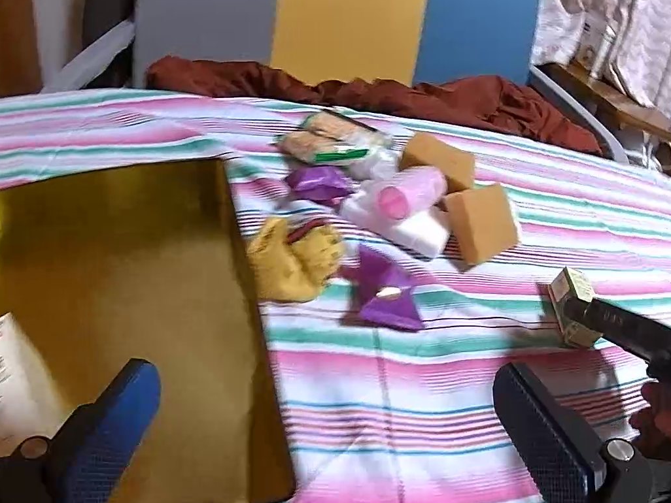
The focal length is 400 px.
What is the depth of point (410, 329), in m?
0.291
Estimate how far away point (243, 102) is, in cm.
51.5
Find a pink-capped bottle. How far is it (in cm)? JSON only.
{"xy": [404, 193], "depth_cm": 32.3}
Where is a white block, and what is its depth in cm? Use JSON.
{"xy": [420, 235], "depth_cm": 34.1}
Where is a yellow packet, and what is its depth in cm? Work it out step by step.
Location: (293, 261)
Endpoints: (246, 256), (340, 265)
Size in the image = √((340 - 246)² + (265 - 256)²) = 94 px
Physical size ≈ 6.6 cm
Distance = focal length × physical size / size in the image = 400 × 6.6 / 94 = 28.1 cm
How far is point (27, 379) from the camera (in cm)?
16.4
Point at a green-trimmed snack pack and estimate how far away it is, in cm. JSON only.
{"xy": [329, 140], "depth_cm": 39.7}
